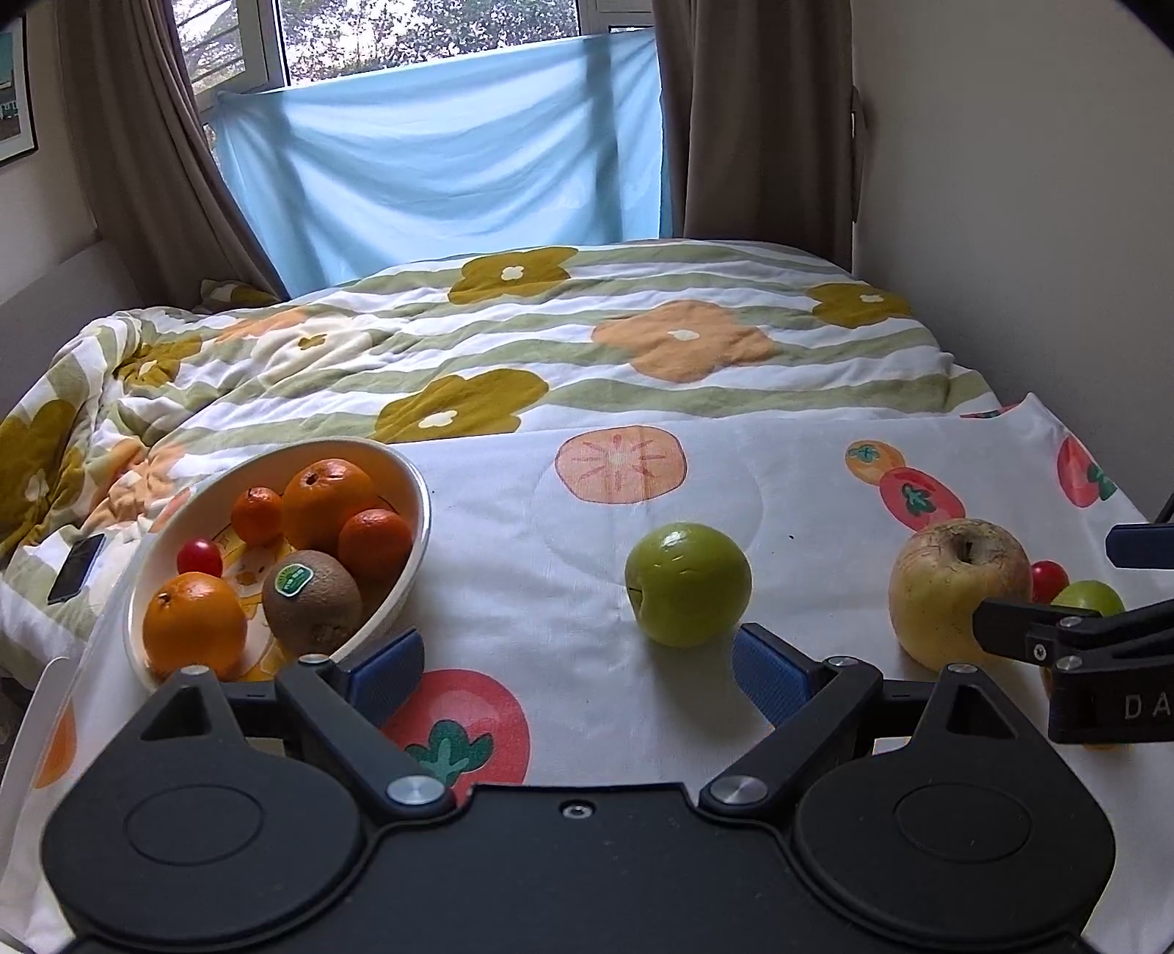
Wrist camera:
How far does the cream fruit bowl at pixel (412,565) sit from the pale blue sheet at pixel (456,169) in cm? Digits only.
144.6

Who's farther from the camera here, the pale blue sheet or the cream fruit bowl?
pale blue sheet

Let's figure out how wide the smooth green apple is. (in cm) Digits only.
5.3

